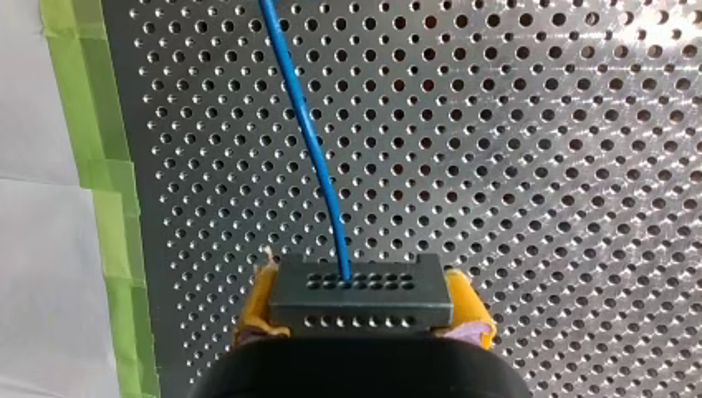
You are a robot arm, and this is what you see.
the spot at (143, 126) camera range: 38.9 cm.
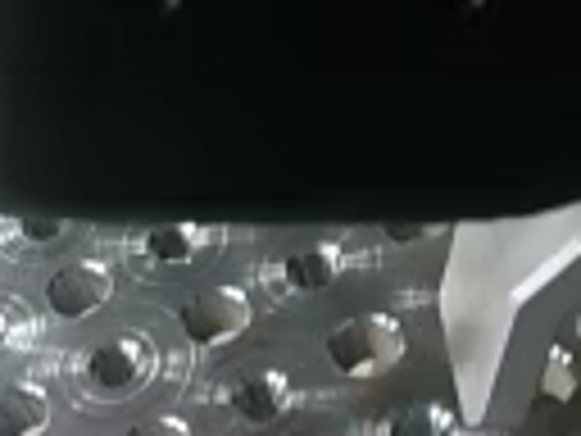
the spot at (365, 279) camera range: 17.5 cm.
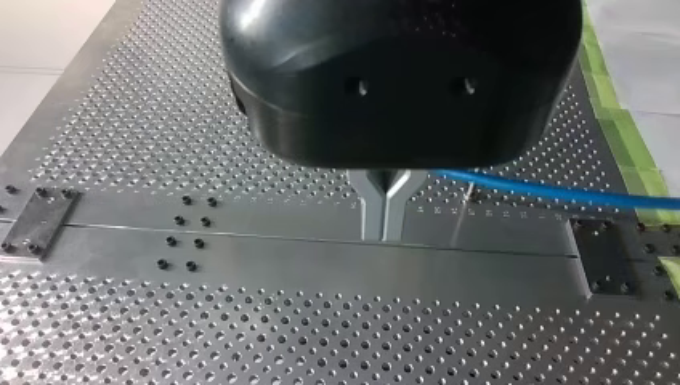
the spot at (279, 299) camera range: 49.6 cm.
